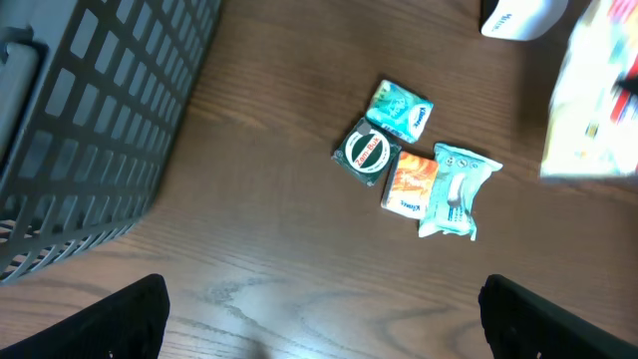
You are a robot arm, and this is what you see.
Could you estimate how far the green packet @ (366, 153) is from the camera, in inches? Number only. 15.8
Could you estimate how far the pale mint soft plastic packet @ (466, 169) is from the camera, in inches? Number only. 15.8
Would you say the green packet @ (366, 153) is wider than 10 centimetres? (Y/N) N.
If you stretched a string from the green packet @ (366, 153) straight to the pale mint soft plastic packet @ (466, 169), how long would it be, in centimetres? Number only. 12.5
